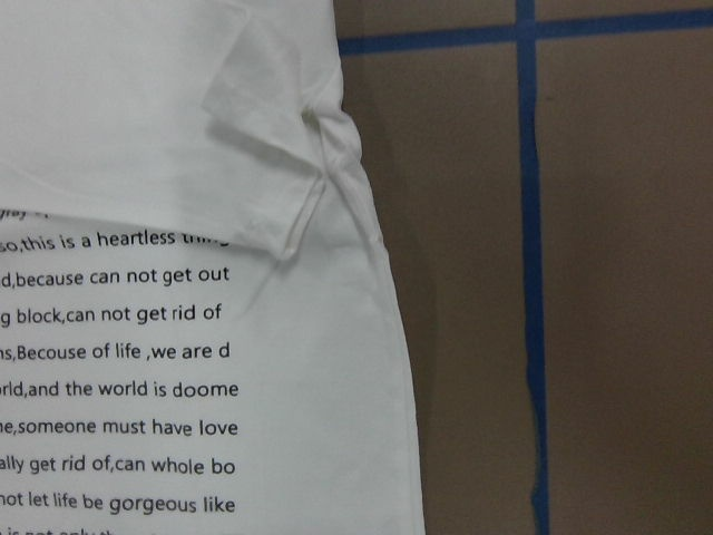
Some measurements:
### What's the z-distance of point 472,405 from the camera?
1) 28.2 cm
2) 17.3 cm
1)

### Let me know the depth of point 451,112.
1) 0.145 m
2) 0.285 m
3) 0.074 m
2)

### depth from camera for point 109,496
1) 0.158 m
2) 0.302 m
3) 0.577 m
2)

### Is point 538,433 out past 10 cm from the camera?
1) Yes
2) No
1)

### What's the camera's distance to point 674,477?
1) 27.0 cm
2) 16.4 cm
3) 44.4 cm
1)

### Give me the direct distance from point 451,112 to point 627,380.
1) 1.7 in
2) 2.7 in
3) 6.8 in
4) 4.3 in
3)

